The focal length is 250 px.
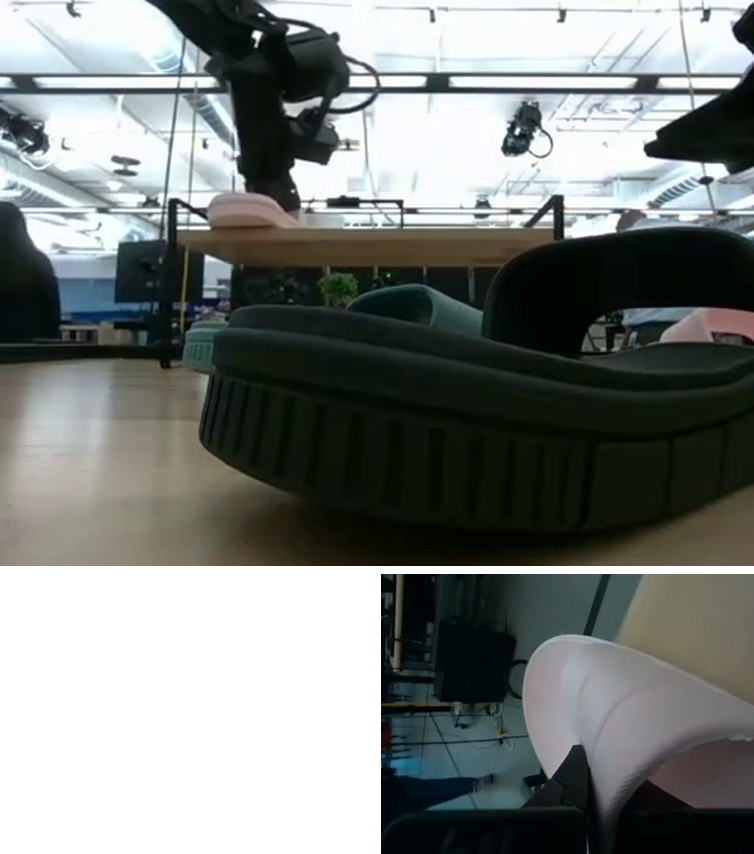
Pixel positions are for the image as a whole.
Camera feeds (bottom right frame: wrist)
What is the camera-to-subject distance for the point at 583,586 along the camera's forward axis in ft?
5.030

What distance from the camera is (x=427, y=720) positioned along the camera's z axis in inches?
138.48

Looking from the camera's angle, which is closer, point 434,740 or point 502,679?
point 502,679

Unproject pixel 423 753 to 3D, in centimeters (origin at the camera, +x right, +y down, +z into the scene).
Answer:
(-241.1, 65.6, 415.9)

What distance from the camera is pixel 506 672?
83.05 inches

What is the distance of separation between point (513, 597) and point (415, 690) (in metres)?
1.527

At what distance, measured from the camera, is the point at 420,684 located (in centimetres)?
273.0

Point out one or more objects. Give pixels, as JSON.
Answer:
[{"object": "pink strap", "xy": [643, 729]}]

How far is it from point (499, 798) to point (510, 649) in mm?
1372

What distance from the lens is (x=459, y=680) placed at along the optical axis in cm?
190.2

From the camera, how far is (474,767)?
9.023 feet

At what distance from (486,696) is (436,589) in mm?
992

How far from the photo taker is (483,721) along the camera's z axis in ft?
8.268

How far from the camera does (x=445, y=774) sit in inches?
136.11

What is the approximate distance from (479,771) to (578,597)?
2003 mm

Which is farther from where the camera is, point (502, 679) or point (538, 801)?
point (502, 679)

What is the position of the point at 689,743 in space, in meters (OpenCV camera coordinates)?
(0.036, 0.009, 0.073)
